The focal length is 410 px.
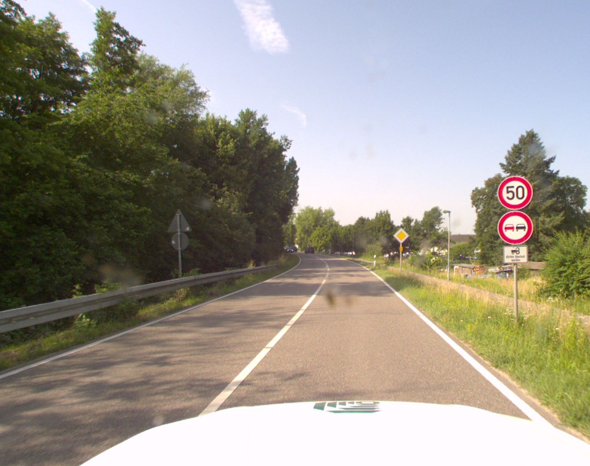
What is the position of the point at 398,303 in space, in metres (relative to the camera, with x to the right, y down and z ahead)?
(3.19, 2.09, 11.93)

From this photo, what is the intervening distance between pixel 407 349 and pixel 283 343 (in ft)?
6.87

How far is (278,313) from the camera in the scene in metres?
10.5

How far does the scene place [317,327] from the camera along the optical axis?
8160 millimetres

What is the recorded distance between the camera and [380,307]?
11.0 metres

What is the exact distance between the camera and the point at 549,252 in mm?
13727

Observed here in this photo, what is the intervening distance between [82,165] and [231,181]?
1717 cm

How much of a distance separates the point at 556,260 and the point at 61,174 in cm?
1939

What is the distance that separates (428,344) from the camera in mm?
6523

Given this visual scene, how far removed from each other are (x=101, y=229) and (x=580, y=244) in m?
18.5

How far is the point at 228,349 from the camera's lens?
6.76 meters

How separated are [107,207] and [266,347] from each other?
48.5ft

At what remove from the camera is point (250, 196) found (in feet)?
136

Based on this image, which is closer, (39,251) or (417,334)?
(417,334)

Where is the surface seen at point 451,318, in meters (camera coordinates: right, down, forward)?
(3.36, 1.79, 8.24)

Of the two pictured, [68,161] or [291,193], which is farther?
[291,193]

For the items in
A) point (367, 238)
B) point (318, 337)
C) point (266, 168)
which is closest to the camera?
point (318, 337)

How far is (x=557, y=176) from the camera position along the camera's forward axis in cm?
5631

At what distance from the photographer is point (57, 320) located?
7.42 metres

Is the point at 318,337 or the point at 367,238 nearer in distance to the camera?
the point at 318,337

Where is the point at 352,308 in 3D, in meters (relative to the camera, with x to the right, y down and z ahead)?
(1.63, 2.05, 10.98)

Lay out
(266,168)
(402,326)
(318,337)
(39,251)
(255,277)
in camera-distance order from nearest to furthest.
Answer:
(318,337)
(402,326)
(39,251)
(255,277)
(266,168)

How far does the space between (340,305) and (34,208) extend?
13833mm
